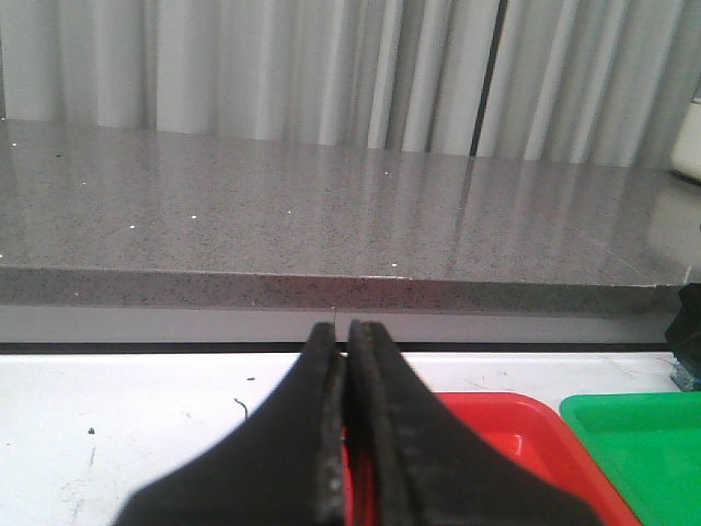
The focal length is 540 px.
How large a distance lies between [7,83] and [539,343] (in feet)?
3.389

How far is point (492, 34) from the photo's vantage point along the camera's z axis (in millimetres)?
1121

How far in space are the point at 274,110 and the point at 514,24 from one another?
52.9cm

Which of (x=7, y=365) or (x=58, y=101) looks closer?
(x=7, y=365)

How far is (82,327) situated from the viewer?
553 millimetres

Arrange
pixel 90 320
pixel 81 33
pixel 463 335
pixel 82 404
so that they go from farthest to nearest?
1. pixel 81 33
2. pixel 463 335
3. pixel 90 320
4. pixel 82 404

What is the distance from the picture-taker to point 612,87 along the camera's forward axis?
48.98 inches

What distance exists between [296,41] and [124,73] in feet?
1.109

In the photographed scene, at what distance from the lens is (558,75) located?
1169 millimetres

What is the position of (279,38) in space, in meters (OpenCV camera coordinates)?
(-0.139, -0.388, 1.049)

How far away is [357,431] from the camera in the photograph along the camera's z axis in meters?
0.097

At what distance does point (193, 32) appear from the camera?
40.06 inches

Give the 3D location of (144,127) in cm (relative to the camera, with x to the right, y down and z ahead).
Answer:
(-42.8, -22.9, 111.4)

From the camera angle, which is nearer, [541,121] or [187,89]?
[187,89]

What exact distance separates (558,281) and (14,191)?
26.86 inches

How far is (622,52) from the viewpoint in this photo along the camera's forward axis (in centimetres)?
121.7

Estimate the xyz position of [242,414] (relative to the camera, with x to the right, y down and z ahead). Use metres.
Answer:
(-0.100, 0.162, 0.496)

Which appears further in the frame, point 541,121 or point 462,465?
point 541,121

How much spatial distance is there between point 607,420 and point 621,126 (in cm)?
97.0

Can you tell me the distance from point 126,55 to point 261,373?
0.759m

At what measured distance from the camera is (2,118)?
1050 mm

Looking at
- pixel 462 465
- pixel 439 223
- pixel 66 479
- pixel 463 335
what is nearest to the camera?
pixel 462 465

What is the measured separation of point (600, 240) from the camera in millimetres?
776
